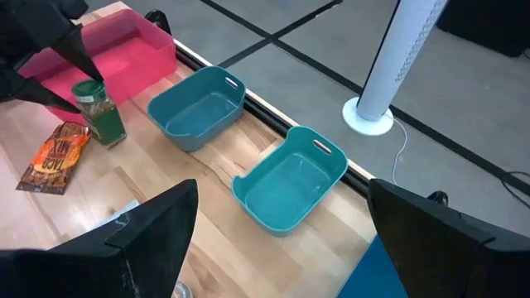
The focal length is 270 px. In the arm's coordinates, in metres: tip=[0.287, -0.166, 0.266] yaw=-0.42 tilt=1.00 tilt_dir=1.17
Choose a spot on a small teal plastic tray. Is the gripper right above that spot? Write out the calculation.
Small teal plastic tray: pixel (286, 185)
Where the gripper would land: (277, 297)
Gap right in the image: about 0.017 m
Gap up in the image: about 0.151 m
Image right, in the arm's axes = (cos(yaw), sin(yaw)) = (cos(-0.42), sin(-0.42)) = (0.913, -0.408)
Image up, in the arm's axes = (-sin(yaw), cos(yaw)) = (0.408, 0.913)
Move = gap right * image right + gap up * image up = 0.017 * (0.913, -0.408) + 0.151 * (0.408, 0.913) = (0.077, 0.131) m
Goal = tip + move = (0.287, -0.166) + (0.077, 0.131) = (0.364, -0.035) m
Distance to move = sqrt(0.077^2 + 0.131^2) = 0.152 m
Lined up (within 0.02 m)? 0.152 >= 0.02, so no
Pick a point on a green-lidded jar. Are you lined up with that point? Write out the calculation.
Green-lidded jar: pixel (98, 108)
Where the gripper would land: (277, 297)
Gap right in the image: about -0.264 m
Gap up in the image: about 0.236 m
Image right, in the arm's axes = (cos(yaw), sin(yaw)) = (cos(-0.42), sin(-0.42)) = (0.913, -0.408)
Image up, in the arm's axes = (-sin(yaw), cos(yaw)) = (0.408, 0.913)
Move = gap right * image right + gap up * image up = -0.264 * (0.913, -0.408) + 0.236 * (0.408, 0.913) = (-0.145, 0.323) m
Goal = tip + move = (0.287, -0.166) + (-0.145, 0.323) = (0.142, 0.157) m
Distance to move = sqrt((-0.145)^2 + 0.323^2) = 0.354 m
Lined up (within 0.02 m)? 0.354 >= 0.02, so no
